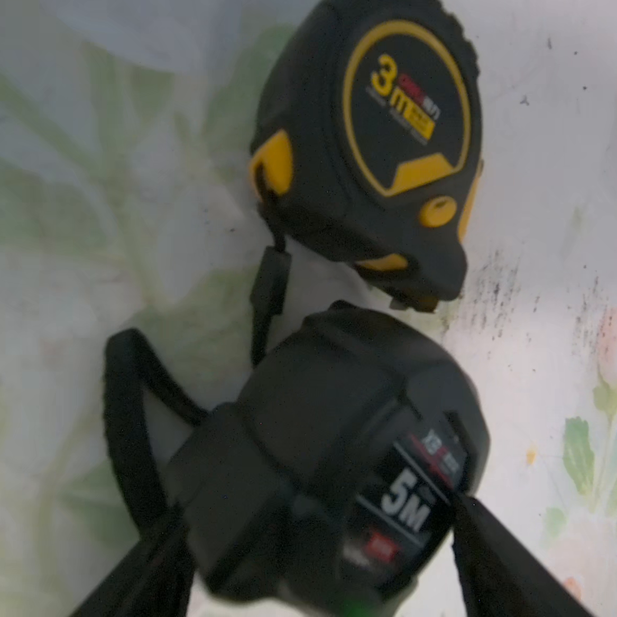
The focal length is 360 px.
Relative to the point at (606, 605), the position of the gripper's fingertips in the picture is higher.
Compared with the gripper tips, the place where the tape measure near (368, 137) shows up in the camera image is higher.
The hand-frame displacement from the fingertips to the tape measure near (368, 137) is 0.011m right, 0.085m up and 0.025m forward.
